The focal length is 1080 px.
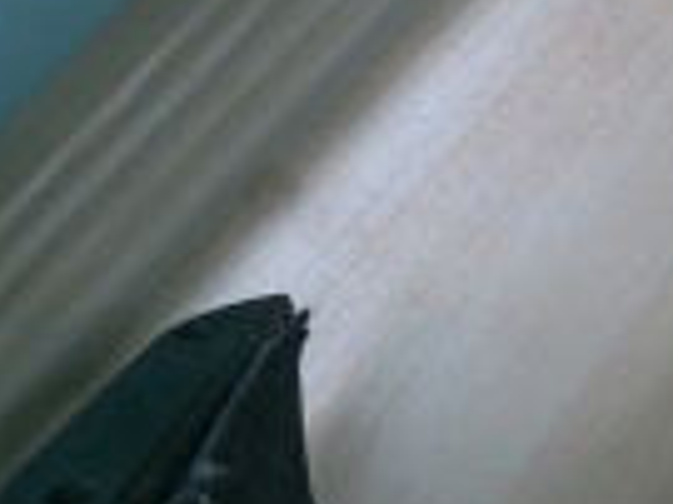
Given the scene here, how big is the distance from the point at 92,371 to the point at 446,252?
40 mm

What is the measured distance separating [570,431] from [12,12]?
0.072 m

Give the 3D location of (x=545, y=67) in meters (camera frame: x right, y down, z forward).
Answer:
(0.026, -0.023, 0.130)

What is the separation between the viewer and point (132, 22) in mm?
134

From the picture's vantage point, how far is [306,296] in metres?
0.124

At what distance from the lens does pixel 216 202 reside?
0.128 metres

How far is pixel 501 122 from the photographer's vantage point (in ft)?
0.422

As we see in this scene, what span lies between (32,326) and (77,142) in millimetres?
22

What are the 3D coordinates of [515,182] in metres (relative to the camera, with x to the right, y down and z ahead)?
(0.021, -0.008, 0.127)

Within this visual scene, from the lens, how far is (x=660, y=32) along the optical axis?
0.131 meters

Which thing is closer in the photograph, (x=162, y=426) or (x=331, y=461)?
(x=162, y=426)

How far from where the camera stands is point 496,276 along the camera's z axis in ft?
0.405

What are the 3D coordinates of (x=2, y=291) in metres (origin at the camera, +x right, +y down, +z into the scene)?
(-0.035, 0.005, 0.126)

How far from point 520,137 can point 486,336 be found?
0.025 m

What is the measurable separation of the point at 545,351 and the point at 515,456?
1.2 cm

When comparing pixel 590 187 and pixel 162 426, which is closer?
pixel 162 426

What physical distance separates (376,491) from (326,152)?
0.039m

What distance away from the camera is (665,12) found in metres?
0.132

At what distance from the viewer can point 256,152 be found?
0.129 metres

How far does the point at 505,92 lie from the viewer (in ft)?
0.426

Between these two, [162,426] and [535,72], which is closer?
[162,426]
